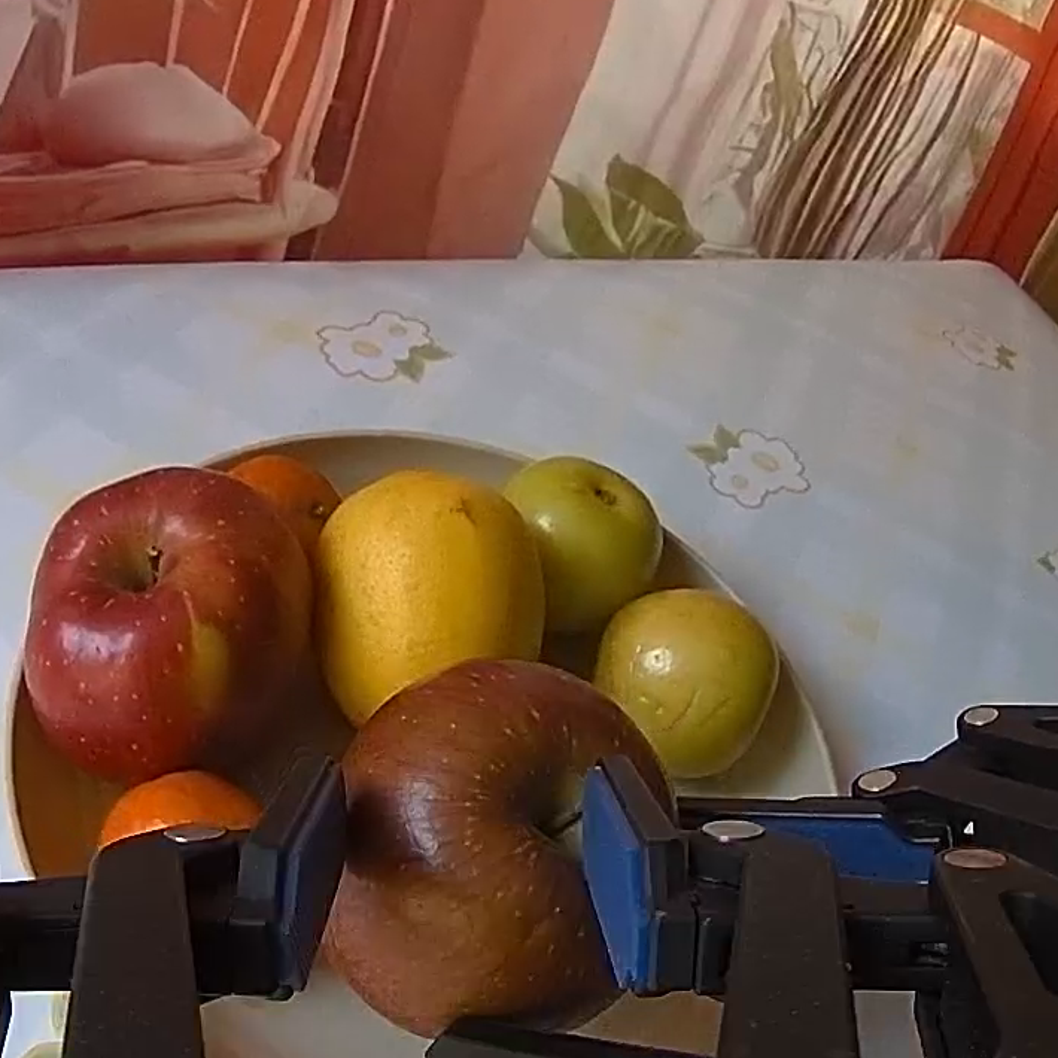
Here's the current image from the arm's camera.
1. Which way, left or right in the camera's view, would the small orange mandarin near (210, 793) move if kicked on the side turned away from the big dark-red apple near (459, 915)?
Right.
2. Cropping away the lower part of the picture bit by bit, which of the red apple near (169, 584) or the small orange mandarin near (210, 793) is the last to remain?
The red apple.
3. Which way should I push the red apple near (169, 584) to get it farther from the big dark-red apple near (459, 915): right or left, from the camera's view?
Left.
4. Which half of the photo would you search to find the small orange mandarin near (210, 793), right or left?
Left.
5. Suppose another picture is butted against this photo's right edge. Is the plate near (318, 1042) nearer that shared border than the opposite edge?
No.
